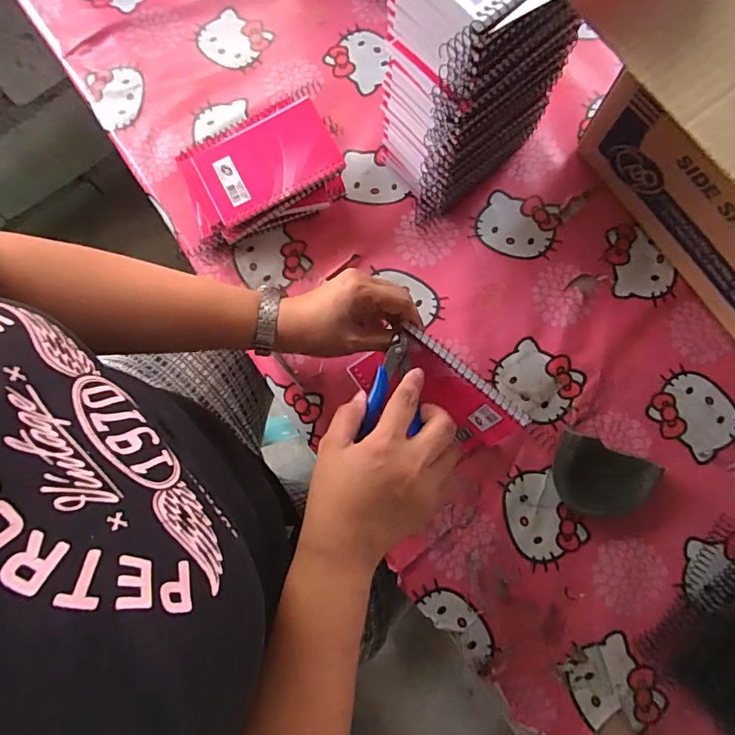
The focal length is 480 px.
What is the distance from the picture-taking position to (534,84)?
41.4 centimetres

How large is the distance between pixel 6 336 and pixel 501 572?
417 millimetres

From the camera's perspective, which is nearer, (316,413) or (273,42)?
(316,413)

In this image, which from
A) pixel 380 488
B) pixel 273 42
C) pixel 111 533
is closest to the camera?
pixel 111 533

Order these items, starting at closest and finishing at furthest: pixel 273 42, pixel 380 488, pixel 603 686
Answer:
pixel 380 488 → pixel 603 686 → pixel 273 42

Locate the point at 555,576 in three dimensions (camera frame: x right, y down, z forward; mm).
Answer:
(172, 190, 440)

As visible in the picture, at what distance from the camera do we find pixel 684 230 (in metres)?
0.459

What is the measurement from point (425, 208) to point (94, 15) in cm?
45.8

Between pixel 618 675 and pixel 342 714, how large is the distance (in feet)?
0.889

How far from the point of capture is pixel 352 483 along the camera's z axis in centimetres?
33.0

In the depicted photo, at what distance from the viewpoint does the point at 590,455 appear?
447 millimetres

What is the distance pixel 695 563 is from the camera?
0.435 m

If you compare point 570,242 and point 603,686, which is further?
point 570,242

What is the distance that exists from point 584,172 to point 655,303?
0.516ft

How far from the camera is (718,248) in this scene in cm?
43.5

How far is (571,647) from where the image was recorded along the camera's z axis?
0.425 metres

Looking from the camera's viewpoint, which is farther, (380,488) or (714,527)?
(714,527)

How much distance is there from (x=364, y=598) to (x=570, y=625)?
0.720ft

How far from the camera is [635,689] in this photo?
41.7 cm

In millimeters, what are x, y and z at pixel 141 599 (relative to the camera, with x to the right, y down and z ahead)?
(-97, 99, 207)

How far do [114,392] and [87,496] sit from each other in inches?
2.78

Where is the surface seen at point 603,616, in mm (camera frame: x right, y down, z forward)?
(208, 220, 427)

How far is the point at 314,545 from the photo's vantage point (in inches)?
12.85
